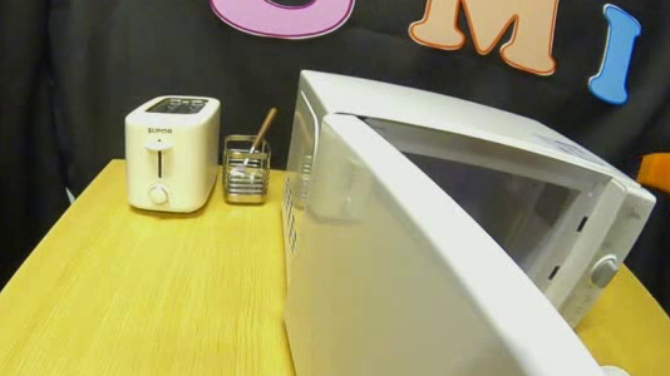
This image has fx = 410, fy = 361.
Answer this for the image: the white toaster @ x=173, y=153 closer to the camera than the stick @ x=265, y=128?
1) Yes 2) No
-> 1
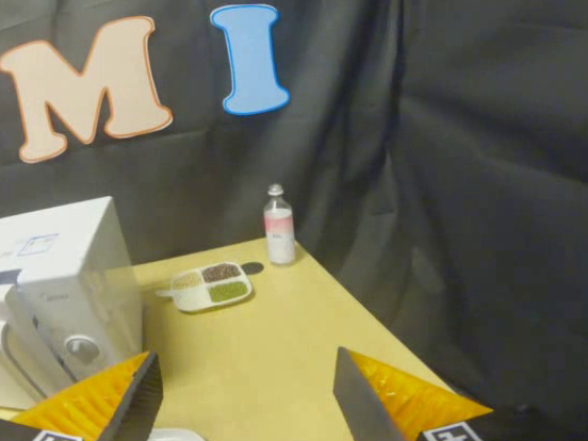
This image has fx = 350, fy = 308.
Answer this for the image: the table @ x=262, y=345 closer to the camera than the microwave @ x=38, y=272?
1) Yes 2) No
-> 2
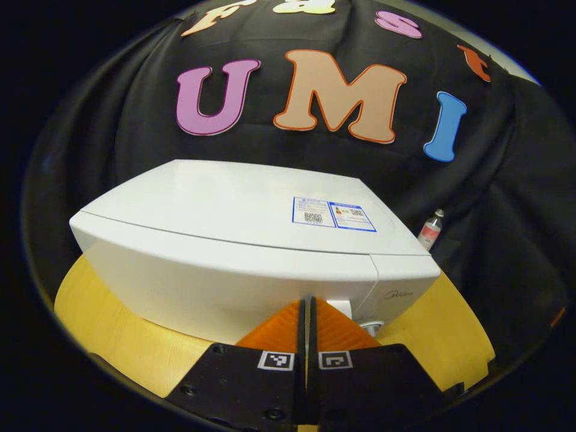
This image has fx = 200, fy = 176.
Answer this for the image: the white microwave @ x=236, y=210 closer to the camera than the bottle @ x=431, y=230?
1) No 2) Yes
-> 2
